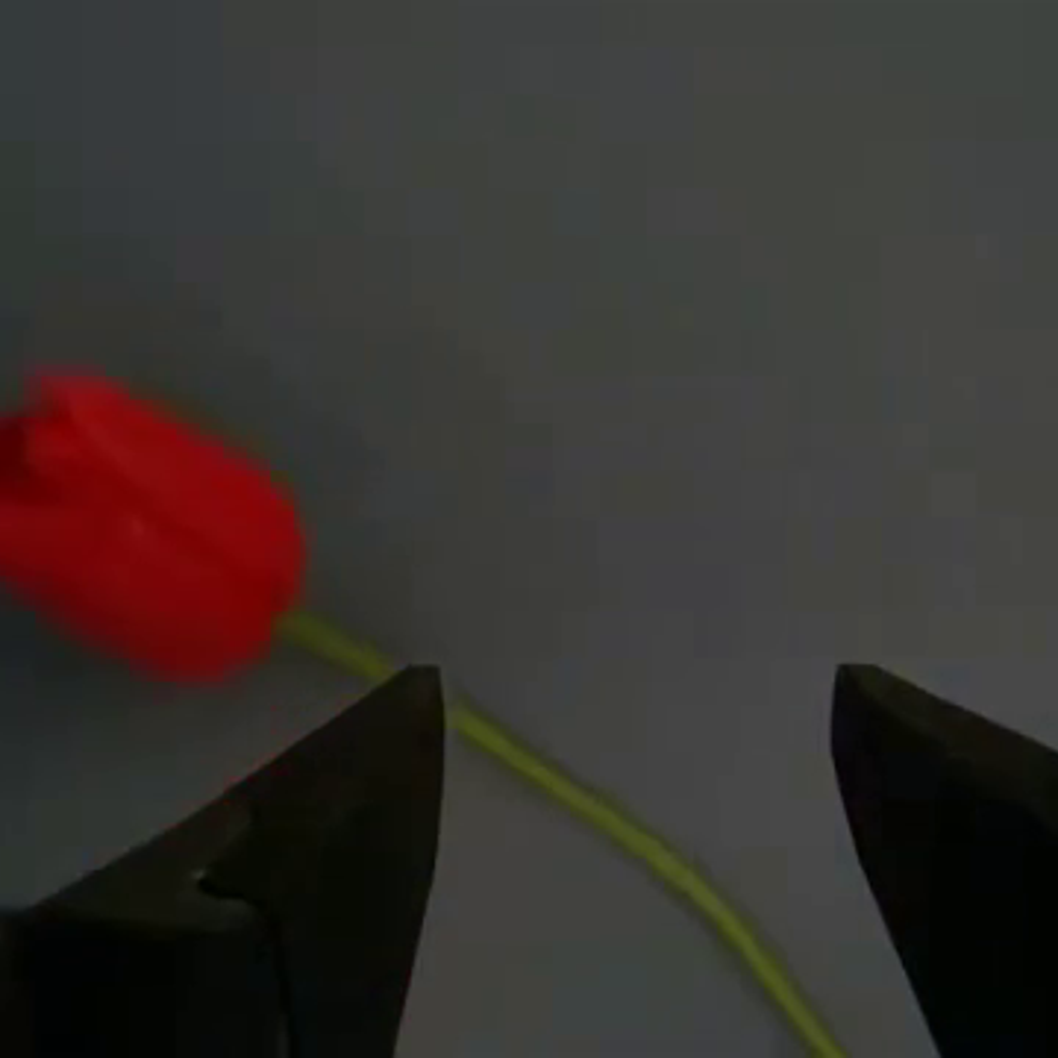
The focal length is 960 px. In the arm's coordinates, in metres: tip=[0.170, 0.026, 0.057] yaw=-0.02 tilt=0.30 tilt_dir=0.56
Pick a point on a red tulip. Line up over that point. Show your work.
Red tulip: pixel (136, 530)
Going straight down, the gripper lands at: (523, 576)
Error right in the picture ≈ -0.057 m
Error up in the picture ≈ 0.018 m
Picture right, in the arm's axes = (cos(yaw), sin(yaw)) = (cos(-0.02), sin(-0.02)) = (1.000, -0.020)
Picture up, in the arm's axes = (-sin(yaw), cos(yaw)) = (0.020, 1.000)
Move = error right · picture right + error up · picture up = -0.057 · (1.000, -0.020) + 0.018 · (0.020, 1.000) = (-0.057, 0.019) m
Goal = tip + move = (0.170, 0.026) + (-0.057, 0.019) = (0.113, 0.045) m
Distance to move = √((-0.057)² + 0.019²) = 0.060 m
Lined up already (within 0.02 m)? 0.060 ≥ 0.02, so no
